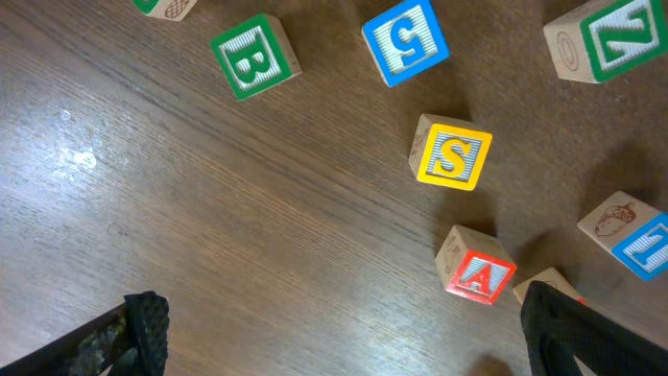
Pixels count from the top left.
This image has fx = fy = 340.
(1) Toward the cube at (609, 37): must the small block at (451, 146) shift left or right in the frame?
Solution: right
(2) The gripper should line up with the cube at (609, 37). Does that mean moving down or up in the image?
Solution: up
